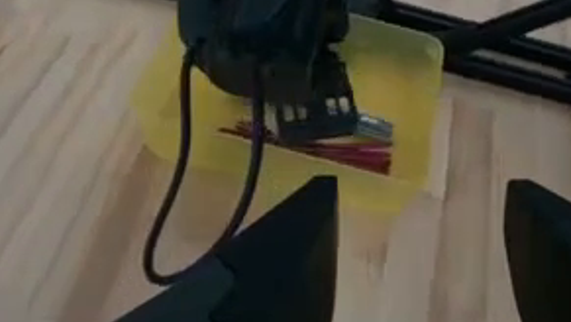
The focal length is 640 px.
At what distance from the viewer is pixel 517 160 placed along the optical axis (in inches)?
24.77

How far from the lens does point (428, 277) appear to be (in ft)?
1.79

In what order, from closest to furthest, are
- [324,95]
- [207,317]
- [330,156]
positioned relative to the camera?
[207,317], [324,95], [330,156]

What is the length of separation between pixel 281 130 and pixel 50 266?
0.22m

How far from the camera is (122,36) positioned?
667mm

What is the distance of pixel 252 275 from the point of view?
0.07 metres

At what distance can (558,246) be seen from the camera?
0.264ft

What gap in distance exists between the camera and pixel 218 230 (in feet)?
1.81

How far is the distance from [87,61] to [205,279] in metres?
0.61

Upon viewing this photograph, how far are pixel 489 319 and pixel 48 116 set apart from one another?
427 millimetres

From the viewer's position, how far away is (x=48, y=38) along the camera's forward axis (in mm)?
656

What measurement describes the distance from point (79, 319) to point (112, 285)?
3.3 centimetres

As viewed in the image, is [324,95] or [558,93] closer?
[324,95]

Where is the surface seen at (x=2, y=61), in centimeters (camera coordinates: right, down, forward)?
(-26.4, -9.5, 63.3)

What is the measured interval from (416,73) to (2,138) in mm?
390

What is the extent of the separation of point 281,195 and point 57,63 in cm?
25.6

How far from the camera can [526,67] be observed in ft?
2.29

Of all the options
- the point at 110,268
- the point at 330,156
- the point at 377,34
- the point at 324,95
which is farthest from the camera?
the point at 377,34

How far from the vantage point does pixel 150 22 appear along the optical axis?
68.3cm

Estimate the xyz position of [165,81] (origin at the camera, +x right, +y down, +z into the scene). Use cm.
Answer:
(-11.4, -7.8, 63.3)

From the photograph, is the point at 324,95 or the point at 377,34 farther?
the point at 377,34

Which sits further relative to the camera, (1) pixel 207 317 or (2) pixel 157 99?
(2) pixel 157 99

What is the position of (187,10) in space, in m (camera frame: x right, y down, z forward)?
(-0.066, -0.103, 0.441)
